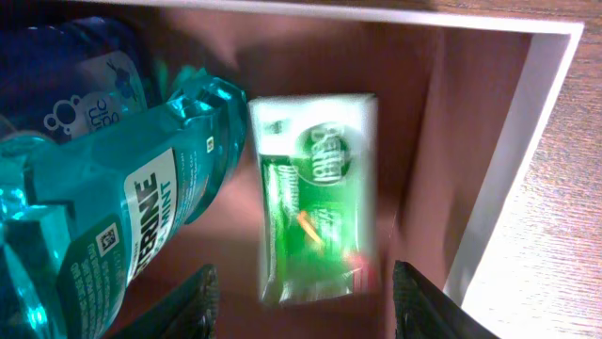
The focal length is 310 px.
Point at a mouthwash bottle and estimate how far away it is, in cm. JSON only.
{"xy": [103, 192], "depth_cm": 7.2}
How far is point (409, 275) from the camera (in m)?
0.077
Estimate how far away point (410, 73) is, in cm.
14.6
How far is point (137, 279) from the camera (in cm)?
23.2
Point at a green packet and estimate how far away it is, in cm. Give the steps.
Location: (314, 130)
Endpoints: (312, 96), (322, 299)
Apparent span = √((322 − 312)² + (299 − 96)²) = 203 px
Physical span ≈ 9.5 cm
Distance from the camera = focal length × physical span ÷ apparent span = 310 × 9.5 ÷ 203 = 14.5 cm
